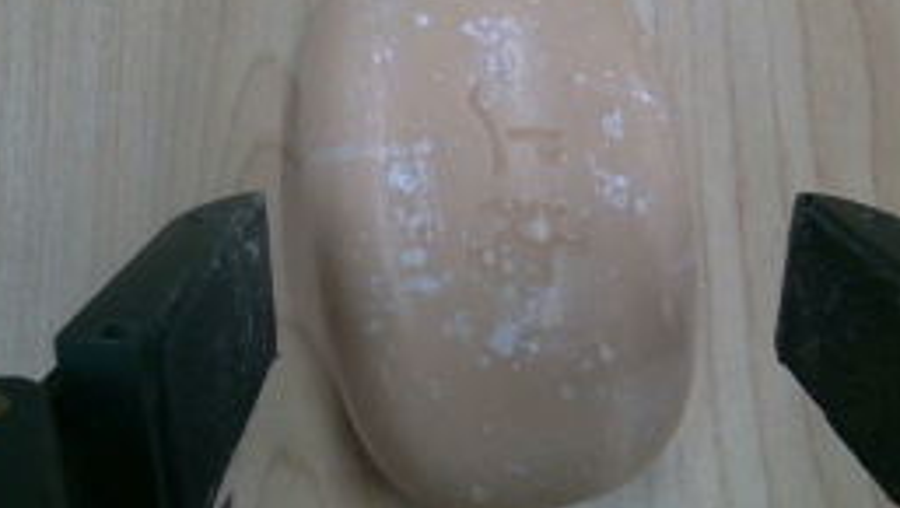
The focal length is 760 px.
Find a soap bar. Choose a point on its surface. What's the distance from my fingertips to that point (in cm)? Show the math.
Where the fingertips would meet: pixel (528, 247), depth ≈ 11.2 cm
Soap bar: pixel (499, 194), depth ≈ 10.4 cm
Ahead = object depth - fingertip depth = 10.4 - 11.2 = -0.8 cm
Right of the fingertips ≈ -0.5 cm
Down from the fingertips ≈ -0.8 cm
Distance = sqrt(ahead^2 + right^2 + down^2) = sqrt((-0.8)^2 + (-0.5)^2 + (-0.8)^2) = 1.2 cm
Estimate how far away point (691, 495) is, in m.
0.128
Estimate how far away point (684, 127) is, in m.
0.139
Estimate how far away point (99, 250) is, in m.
0.122
